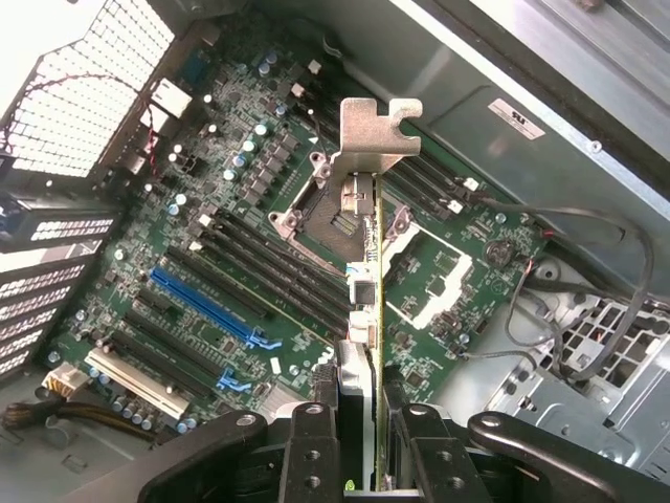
- hey which is further back, point (594, 385) or the silver bracket at (374, 131)
= point (594, 385)
- hey which is further back, point (147, 474) or the CPU socket at (326, 205)
= CPU socket at (326, 205)
- hey which is further back, point (475, 435) or point (53, 305)
= point (53, 305)
